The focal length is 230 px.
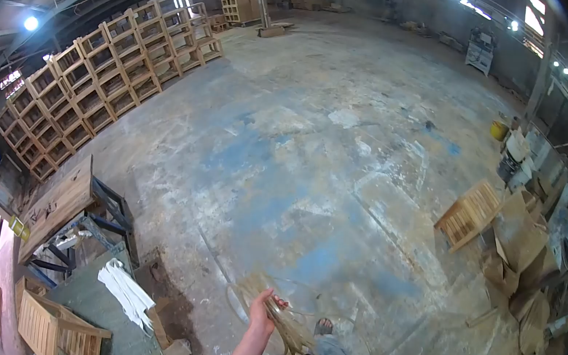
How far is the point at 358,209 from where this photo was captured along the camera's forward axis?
1.751m

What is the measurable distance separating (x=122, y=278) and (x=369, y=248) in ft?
5.512

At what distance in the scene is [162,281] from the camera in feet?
4.468

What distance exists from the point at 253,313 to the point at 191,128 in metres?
2.455

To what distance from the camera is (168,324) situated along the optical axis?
1147 mm

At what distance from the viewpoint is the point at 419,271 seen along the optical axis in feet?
4.285

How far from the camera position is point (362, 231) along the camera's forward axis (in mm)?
1621

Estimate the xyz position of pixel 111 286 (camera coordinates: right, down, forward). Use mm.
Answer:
(-1004, 637, 907)

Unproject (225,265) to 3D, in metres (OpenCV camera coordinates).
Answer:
(-0.410, 0.627, 1.473)

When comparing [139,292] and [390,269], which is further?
[390,269]

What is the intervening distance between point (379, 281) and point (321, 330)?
51.9cm

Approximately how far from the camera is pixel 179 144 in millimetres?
2302

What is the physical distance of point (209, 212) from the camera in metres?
1.762

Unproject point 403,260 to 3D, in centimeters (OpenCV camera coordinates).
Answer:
(89.9, 59.1, 141.2)

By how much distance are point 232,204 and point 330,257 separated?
898 mm

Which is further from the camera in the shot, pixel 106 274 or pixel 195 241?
pixel 195 241

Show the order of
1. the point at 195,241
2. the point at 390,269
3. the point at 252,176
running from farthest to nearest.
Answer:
1. the point at 252,176
2. the point at 195,241
3. the point at 390,269

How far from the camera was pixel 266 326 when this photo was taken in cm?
42.9

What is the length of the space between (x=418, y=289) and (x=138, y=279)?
6.897 feet

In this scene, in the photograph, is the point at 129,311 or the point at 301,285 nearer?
the point at 129,311

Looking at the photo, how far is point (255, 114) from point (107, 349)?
8.593 feet

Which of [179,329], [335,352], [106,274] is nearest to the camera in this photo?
[335,352]

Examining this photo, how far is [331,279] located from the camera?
4.508 ft
